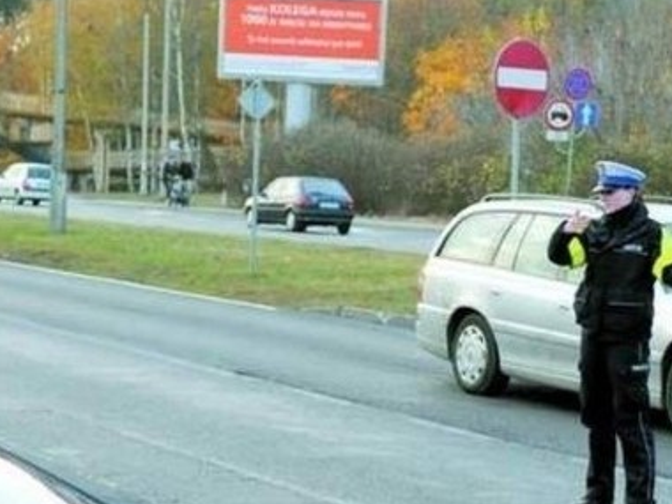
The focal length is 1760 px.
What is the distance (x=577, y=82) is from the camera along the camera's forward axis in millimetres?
23510

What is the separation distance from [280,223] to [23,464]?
40868 millimetres

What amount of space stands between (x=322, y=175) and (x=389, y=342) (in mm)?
40917

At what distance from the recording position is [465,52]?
79.5 metres

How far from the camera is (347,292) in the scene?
22.1m

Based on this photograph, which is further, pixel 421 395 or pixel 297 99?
pixel 297 99

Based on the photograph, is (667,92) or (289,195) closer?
(289,195)

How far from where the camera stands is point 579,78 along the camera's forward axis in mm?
23588

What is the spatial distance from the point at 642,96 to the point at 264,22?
43.8 feet

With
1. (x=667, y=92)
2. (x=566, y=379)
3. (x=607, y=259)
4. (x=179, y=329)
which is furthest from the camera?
(x=667, y=92)

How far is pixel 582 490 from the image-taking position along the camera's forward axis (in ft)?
30.7

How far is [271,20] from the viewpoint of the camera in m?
48.4

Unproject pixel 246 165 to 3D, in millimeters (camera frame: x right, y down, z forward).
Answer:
(-3193, -3098, 63156)

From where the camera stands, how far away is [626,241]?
8654mm

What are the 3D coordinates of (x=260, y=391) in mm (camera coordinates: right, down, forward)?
(-564, 1049, 13192)

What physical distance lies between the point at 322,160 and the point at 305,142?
1011 millimetres

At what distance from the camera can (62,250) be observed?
100ft

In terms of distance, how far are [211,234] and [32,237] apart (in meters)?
4.79

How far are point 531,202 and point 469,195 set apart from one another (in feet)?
135

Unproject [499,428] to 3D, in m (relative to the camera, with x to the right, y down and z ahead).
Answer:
(1.08, 1.17, 11.55)

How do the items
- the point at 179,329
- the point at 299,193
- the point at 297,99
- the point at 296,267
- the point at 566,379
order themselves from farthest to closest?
the point at 297,99 → the point at 299,193 → the point at 296,267 → the point at 179,329 → the point at 566,379

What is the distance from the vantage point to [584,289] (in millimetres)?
8684
